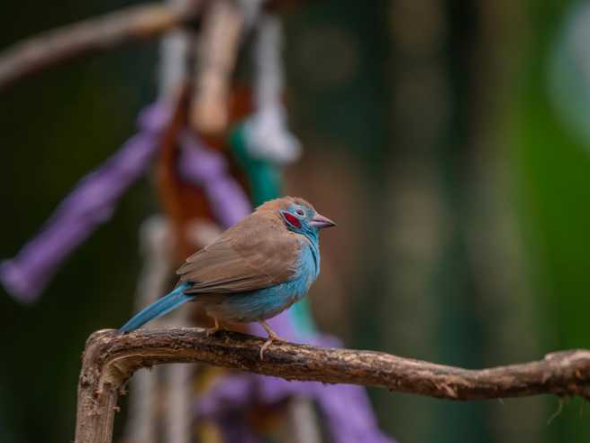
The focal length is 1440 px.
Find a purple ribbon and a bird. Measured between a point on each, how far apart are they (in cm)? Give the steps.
Purple ribbon: pixel (83, 209), depth ≈ 82.6 cm
Bird: pixel (250, 268), depth ≈ 60.8 cm
Difference in the image plane ≈ 9.9 cm
Depth difference = 82.6 - 60.8 = 21.8 cm
Total distance = sqrt(difference in the image plane^2 + depth difference^2) = sqrt(9.9^2 + 21.8^2) = 23.9 cm
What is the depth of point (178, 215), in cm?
79.9
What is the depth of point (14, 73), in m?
0.863
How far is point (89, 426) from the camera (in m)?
0.525
